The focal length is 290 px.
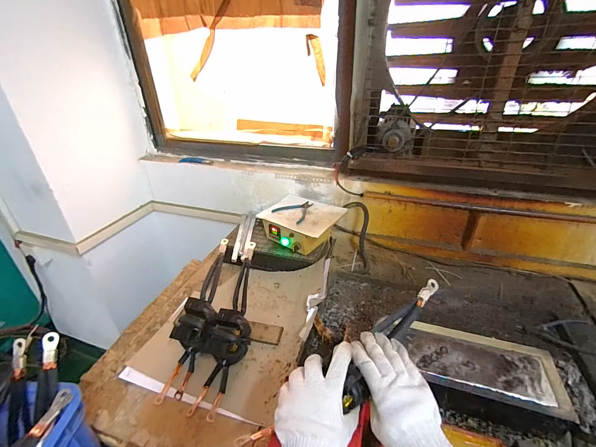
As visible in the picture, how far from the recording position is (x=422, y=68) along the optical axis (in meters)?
0.889

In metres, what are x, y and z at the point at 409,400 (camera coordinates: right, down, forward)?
(0.144, 0.229, 0.376)

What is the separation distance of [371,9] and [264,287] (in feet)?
2.720

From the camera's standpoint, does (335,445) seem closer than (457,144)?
Yes

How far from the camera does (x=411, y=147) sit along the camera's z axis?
1003 mm

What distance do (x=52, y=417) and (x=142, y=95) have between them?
1.087m

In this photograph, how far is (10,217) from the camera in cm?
110.7

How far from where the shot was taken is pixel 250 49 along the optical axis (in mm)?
969

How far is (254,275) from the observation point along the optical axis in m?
0.958

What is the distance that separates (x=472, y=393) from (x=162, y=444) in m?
0.584

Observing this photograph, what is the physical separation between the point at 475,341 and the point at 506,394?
10.6cm

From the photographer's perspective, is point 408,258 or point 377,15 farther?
point 408,258

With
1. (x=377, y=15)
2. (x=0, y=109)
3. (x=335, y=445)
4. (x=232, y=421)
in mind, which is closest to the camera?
(x=335, y=445)

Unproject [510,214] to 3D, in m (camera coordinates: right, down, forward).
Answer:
(0.653, -0.028, 0.894)

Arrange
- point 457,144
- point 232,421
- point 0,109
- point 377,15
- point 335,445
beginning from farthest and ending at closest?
point 0,109
point 457,144
point 377,15
point 232,421
point 335,445

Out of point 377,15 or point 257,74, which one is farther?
point 257,74

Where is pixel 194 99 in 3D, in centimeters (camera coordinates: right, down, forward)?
(-40.0, -47.9, 112.6)

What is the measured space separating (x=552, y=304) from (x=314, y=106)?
0.921 meters

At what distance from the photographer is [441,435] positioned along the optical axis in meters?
0.352

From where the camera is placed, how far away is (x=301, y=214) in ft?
3.209

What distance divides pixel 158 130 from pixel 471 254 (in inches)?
50.95

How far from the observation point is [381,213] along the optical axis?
102.0 centimetres

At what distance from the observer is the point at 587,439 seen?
468 millimetres
